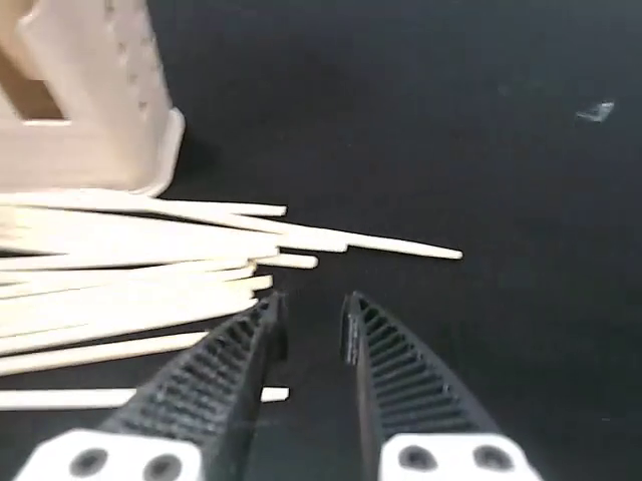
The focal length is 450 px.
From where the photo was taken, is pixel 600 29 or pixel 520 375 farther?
pixel 600 29

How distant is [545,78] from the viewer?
288mm

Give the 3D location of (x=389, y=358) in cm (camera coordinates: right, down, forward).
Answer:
(1.7, 2.9, 10.5)

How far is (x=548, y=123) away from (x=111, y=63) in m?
0.234

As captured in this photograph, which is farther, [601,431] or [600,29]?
[600,29]

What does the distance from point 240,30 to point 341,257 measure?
180 mm

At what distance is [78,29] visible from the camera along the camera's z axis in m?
0.158

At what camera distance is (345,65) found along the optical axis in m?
0.290

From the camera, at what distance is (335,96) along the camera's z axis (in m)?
0.276

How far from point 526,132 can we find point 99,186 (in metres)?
0.235

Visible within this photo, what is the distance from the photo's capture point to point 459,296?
213mm

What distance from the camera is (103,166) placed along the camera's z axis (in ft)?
0.710

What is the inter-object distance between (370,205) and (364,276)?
40 mm

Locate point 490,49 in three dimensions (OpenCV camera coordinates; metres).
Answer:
(0.115, -0.121, 0.300)

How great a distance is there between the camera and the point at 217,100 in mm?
272

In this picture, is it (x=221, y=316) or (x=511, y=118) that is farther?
(x=511, y=118)

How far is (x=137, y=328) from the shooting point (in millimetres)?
199

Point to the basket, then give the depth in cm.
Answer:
(100, 120), 19.0 cm
